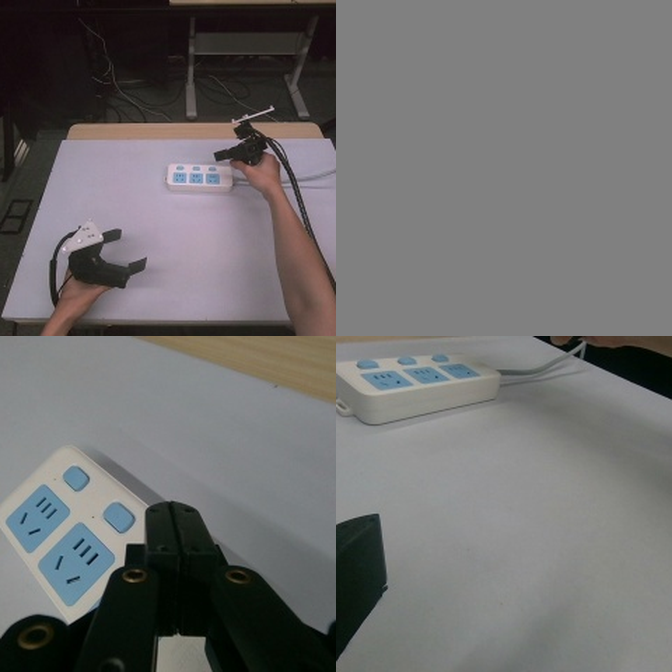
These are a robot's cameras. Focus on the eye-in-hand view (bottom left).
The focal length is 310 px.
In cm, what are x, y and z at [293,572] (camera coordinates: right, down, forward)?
(6.3, 3.4, 16.1)

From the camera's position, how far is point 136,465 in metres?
0.21

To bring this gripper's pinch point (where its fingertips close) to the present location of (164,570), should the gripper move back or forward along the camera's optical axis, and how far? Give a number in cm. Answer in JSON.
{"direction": "back", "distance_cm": 3.5}

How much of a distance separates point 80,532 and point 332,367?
21.8 cm

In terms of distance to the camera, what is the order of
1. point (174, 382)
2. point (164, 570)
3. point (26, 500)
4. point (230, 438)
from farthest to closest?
point (174, 382) → point (230, 438) → point (26, 500) → point (164, 570)

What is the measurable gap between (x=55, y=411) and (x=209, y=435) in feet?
0.47

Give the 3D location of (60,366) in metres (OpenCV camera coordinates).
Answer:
(-0.105, -0.135, 0.287)

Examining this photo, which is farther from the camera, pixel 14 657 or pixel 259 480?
pixel 259 480

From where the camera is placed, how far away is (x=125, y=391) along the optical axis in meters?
0.25

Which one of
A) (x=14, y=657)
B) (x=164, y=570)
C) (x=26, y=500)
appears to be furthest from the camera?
(x=26, y=500)

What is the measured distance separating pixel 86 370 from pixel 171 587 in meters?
0.26

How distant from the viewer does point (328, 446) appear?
18.6 centimetres

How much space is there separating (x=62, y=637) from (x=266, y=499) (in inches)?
5.89

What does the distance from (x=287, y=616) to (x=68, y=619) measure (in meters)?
0.12

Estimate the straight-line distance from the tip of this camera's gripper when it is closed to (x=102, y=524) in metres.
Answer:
0.06

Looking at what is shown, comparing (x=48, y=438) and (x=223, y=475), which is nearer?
(x=223, y=475)

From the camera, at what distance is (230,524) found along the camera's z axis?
0.18 m

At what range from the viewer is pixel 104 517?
164 mm

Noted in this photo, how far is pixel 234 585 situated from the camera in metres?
0.07

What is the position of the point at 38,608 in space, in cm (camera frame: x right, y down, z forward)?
(-8.0, 6.5, 18.1)

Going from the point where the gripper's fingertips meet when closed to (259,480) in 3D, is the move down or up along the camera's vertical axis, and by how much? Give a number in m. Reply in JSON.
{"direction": "up", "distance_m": 0.020}

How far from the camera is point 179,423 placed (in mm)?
220

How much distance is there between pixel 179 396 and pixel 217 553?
178 mm

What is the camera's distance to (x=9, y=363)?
31.4cm

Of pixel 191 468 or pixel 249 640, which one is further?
pixel 191 468

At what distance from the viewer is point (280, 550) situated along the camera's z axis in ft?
0.55

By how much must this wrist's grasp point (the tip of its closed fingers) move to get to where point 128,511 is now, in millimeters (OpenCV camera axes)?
(-19, -2, 50)
